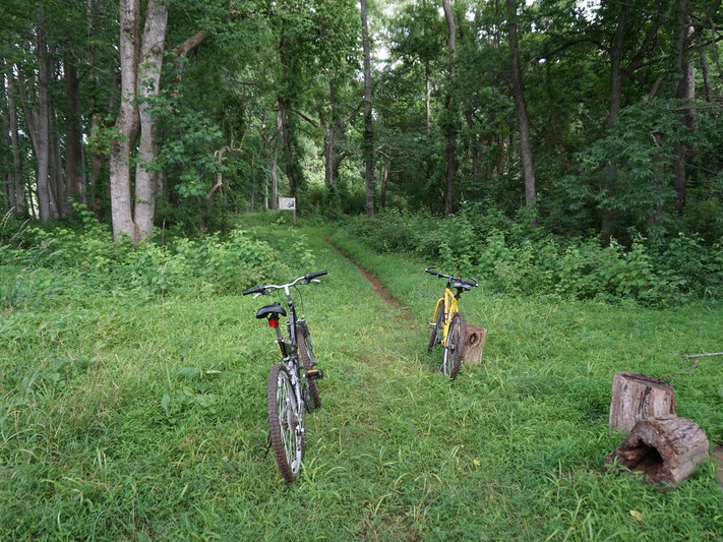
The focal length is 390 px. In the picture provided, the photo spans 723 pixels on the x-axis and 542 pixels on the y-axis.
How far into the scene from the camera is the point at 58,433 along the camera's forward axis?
298 cm

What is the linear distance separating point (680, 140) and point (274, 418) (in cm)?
1171

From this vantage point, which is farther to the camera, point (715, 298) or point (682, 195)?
point (682, 195)

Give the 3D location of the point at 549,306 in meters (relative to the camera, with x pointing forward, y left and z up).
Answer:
(6.96, -3.34, -0.63)

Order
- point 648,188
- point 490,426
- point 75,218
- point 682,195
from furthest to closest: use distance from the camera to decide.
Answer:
point 75,218
point 682,195
point 648,188
point 490,426

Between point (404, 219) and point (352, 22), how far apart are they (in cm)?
733

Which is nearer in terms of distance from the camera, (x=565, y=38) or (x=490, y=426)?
(x=490, y=426)

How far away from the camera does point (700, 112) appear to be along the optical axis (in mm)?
10232

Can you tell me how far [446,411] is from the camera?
152 inches

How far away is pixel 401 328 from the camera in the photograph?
656 cm

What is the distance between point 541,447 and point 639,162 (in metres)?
9.76

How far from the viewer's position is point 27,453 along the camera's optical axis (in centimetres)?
278

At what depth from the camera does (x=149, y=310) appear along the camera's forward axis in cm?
591

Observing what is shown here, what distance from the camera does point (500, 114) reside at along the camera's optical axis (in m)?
17.4

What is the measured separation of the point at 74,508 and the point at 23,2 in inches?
546

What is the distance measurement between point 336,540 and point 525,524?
1.24 m

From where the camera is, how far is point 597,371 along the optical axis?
173 inches

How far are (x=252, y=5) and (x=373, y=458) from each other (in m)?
11.0

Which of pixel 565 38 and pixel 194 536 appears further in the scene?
pixel 565 38

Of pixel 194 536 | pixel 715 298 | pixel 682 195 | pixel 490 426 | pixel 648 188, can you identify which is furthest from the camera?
pixel 682 195

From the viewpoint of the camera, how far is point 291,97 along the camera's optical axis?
18.2 metres

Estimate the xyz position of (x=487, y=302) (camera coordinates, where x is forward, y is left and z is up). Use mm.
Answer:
(7314, -2359, -591)

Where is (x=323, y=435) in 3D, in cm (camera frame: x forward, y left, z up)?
(348, 34, -149)
